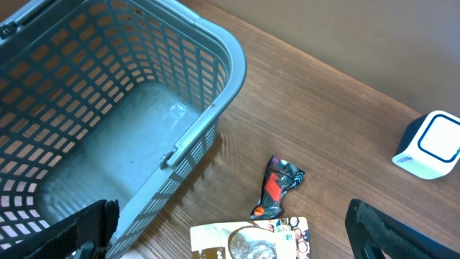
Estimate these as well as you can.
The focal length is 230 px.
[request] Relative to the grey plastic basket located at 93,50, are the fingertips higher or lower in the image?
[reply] Lower.
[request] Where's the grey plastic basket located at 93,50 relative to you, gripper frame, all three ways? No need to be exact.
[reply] Left: 25 cm, then up: 2 cm, then forward: 37 cm.
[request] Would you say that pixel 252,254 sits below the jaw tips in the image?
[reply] Yes.
